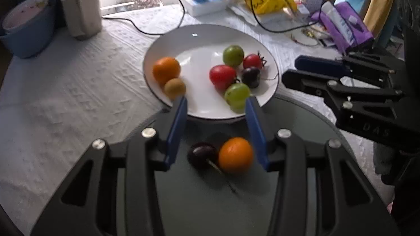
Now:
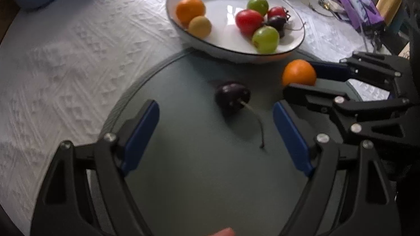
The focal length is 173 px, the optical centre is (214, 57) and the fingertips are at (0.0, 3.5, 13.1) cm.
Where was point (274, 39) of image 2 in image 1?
[244, 96]
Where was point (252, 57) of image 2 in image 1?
[219, 121]
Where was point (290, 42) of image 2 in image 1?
[264, 92]
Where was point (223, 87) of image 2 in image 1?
[193, 149]
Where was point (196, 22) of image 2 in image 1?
[170, 86]
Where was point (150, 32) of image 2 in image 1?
[132, 90]
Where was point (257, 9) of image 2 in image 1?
[232, 60]
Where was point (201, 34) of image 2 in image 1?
[176, 95]
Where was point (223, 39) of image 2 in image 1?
[198, 97]
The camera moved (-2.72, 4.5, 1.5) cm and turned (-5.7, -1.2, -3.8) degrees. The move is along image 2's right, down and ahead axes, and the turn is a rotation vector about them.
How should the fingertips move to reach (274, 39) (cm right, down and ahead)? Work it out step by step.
In image 1: (244, 96)
Lens distortion: small
With the camera's turn undone = (244, 96) rotated by (5.7, 1.2, 3.8) degrees = (245, 80)
Shift in y = 80 - 39 = 41 px
Pixels from centre = 80 - 57 = 23 px
Depth = (focal length * move down - pixels from centre * move ahead) / shift = (173 * 4.5 - 23 * 1.5) / 41 = (778.5 - 34.5) / 41 = 744 / 41 = 18.1 cm
Right of the camera ≈ 6.5 cm
Down from the camera ≈ -2.0 cm
From the fingertips = (right, down, depth) - fingertips = (6.5, -2.0, 18.1) - (0.0, 3.5, 13.1) = (6.5, -5.5, 5.0) cm
Between the fingers? no
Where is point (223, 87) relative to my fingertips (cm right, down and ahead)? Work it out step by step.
In image 1: (193, 149)
Lens distortion: too large to triangulate
Depth by eye ≈ 13.1 cm
Right of the camera = (x - centre x) * depth / focal length = (223 - 214) * 13.1 / 173 = 0.7 cm
Down from the camera = (y - centre y) * depth / focal length = (87 - 57) * 13.1 / 173 = 2.3 cm
From the fingertips = (right, down, depth) - fingertips = (0.7, 2.3, 13.1) - (0.0, 3.5, 13.1) = (0.7, -1.2, 0.0) cm
Between the fingers? maybe
